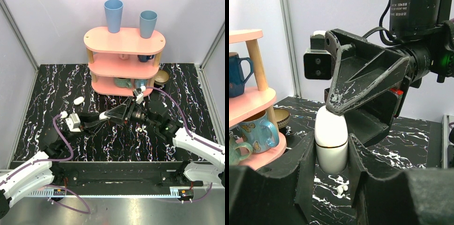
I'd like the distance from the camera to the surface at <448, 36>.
23.6 centimetres
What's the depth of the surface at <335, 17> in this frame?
76.5 centimetres
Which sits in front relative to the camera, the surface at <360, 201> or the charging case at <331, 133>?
the surface at <360, 201>
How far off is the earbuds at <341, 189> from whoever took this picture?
45.1 centimetres
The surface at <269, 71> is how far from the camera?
83.9 centimetres
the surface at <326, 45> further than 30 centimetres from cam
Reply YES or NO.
NO
